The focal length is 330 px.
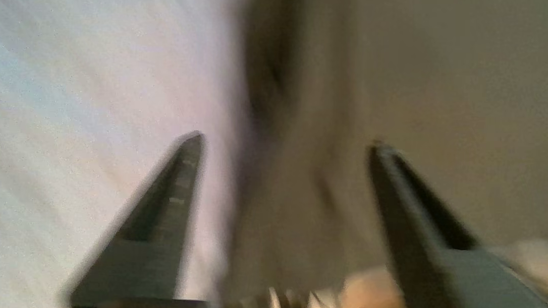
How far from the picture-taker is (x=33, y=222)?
0.172 m

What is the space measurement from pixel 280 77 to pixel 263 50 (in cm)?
2.0

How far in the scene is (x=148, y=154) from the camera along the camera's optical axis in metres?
0.181

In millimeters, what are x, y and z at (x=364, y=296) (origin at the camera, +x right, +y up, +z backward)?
(86, -137, -316)

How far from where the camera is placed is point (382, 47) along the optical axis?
0.234m

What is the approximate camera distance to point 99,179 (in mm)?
175

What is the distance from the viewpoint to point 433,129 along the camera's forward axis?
28.6 cm

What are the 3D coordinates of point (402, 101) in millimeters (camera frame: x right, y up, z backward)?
(101, 41, -264)

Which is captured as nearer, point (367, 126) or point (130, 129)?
point (130, 129)

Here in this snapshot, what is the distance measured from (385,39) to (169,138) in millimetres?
161

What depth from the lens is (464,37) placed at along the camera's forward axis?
26.2 centimetres

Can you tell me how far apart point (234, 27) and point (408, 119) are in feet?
0.551

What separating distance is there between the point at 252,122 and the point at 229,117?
1.7 centimetres

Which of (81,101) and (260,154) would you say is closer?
(81,101)

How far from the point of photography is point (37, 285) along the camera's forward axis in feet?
0.635

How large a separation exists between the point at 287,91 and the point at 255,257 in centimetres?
13.3

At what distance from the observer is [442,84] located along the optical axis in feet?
0.894

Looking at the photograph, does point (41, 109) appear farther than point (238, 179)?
No

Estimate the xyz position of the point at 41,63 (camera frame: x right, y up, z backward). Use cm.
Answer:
(-10.5, 4.1, -14.4)

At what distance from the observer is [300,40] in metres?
0.196
